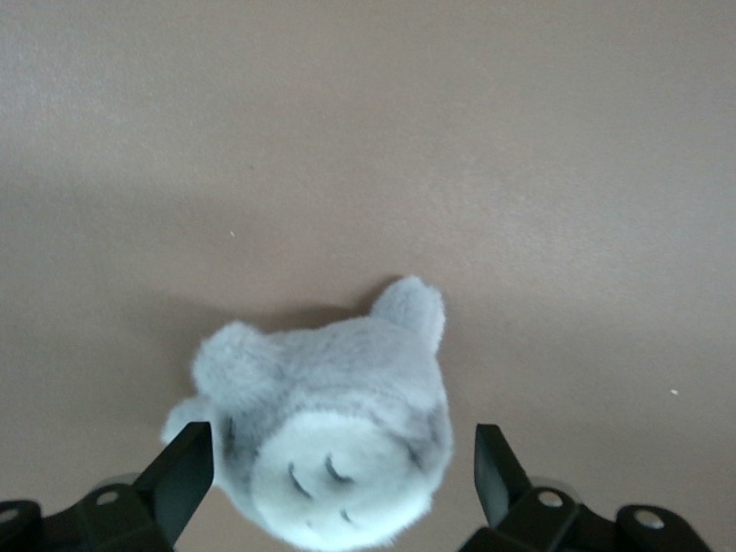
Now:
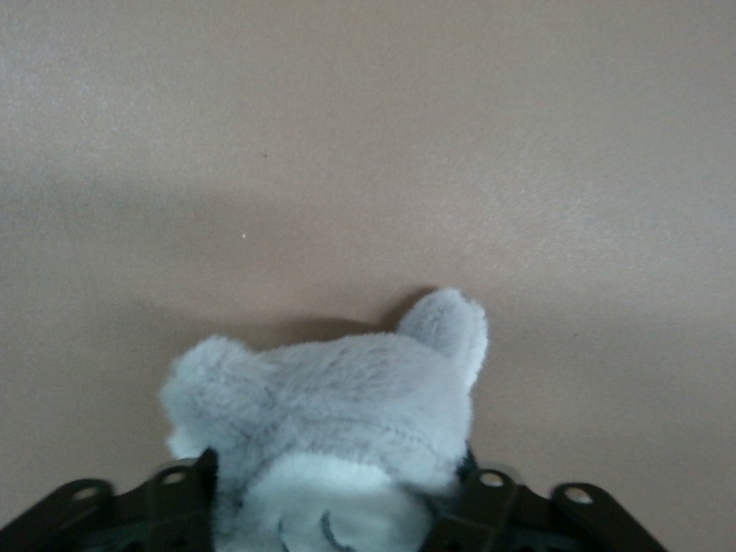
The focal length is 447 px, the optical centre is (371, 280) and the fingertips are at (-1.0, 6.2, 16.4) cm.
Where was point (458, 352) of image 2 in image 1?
[422, 326]
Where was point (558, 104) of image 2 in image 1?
[496, 131]
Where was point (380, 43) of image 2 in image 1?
[349, 76]
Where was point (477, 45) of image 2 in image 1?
[430, 81]
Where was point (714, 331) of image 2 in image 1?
[624, 323]
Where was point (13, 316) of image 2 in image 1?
[33, 297]
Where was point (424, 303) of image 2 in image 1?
[392, 288]
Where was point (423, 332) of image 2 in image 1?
[394, 312]
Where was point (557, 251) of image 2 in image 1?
[494, 252]
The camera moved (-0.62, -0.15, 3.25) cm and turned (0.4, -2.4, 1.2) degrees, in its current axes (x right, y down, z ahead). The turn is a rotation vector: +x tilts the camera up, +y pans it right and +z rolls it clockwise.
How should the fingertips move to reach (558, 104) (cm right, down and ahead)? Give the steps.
Match in image 1: (496, 131)
Lens distortion: small
With the camera's turn undone = (496, 131) rotated by (-0.4, 2.4, -1.2) degrees = (513, 130)
Shift in x = 513 - 558 = -45 px
Pixels from centre = 513 - 371 = 142 px
Depth = (focal length · move right - pixels from centre · move ahead) / shift = (447 · (-0.62) - 142 · 3.25) / (-45) = (-277.14 - 461.5) / (-45) = -738.64 / (-45) = 16.4 cm
Right of the camera = (x - centre x) · depth / focal length = (558 - 371) · 16.4 / 447 = 6.9 cm
Down from the camera = (y - centre y) · depth / focal length = (104 - 280) · 16.4 / 447 = -6.5 cm
From the fingertips = (right, down, depth) - fingertips = (6.9, -6.5, 16.4) - (-1.0, 6.2, 16.4) = (7.9, -12.7, 0.0) cm
Between the fingers? no
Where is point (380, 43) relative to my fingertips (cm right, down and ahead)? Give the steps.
Match in image 1: (349, 76)
Lens distortion: small
With the camera's turn undone = (349, 76) rotated by (-0.4, 2.4, -1.2) degrees = (364, 80)
Shift in y = 80 - 43 = 37 px
Pixels from centre = 80 - 280 = -200 px
Depth = (focal length · move down - pixels from centre · move ahead) / shift = (447 · (-0.15) - (-200) · 3.25) / 37 = (-67.05 - (-650)) / 37 = 582.95 / 37 = 15.8 cm
Right of the camera = (x - centre x) · depth / focal length = (380 - 371) · 15.8 / 447 = 0.3 cm
Down from the camera = (y - centre y) · depth / focal length = (43 - 280) · 15.8 / 447 = -8.4 cm
From the fingertips = (right, down, depth) - fingertips = (0.3, -8.4, 15.8) - (-1.0, 6.2, 16.4) = (1.3, -14.6, -0.6) cm
Between the fingers? no
